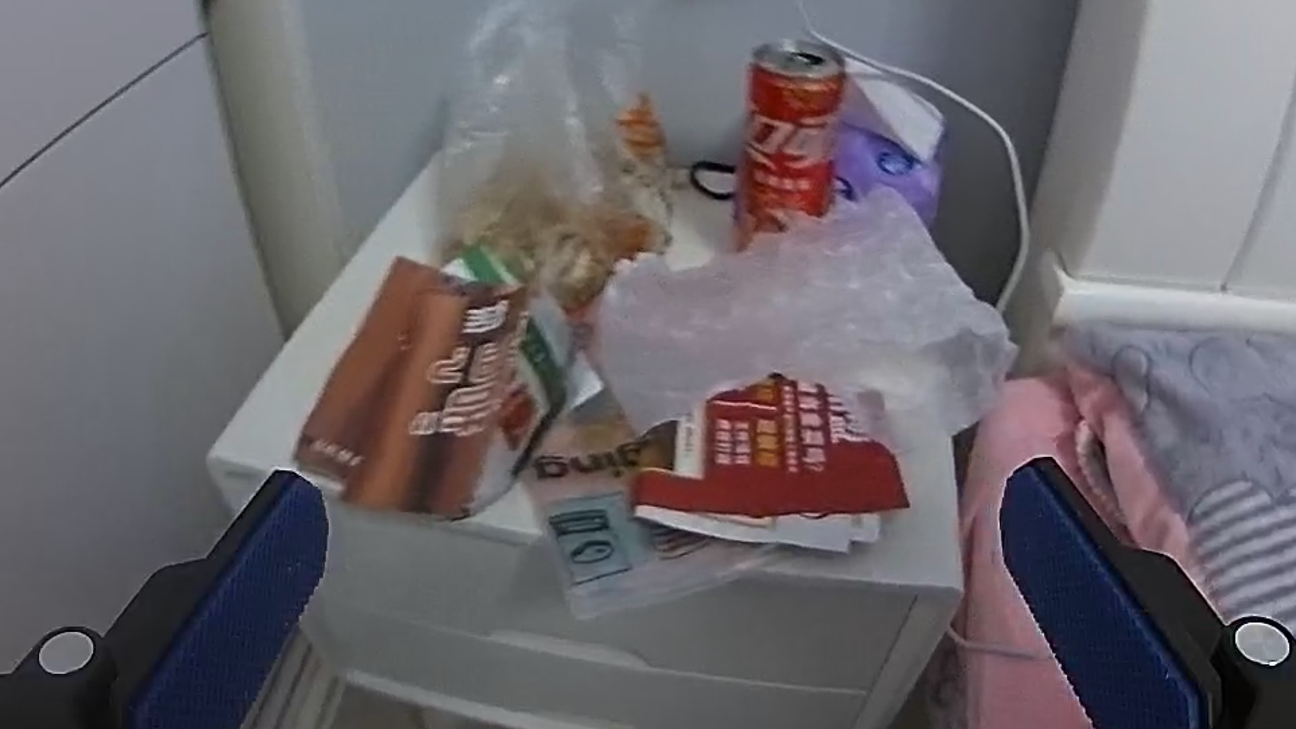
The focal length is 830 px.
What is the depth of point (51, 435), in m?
0.407
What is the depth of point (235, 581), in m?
0.079
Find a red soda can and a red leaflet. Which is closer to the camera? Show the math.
Red soda can: at (791, 148), depth ≈ 45.4 cm
Red leaflet: at (771, 452), depth ≈ 39.3 cm
Comparison: 39.3 < 45.4
Closer to the camera: red leaflet
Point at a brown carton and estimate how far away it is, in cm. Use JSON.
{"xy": [420, 391], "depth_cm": 41.0}
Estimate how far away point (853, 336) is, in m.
0.418
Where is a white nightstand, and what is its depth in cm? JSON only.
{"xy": [318, 375], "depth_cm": 44.1}
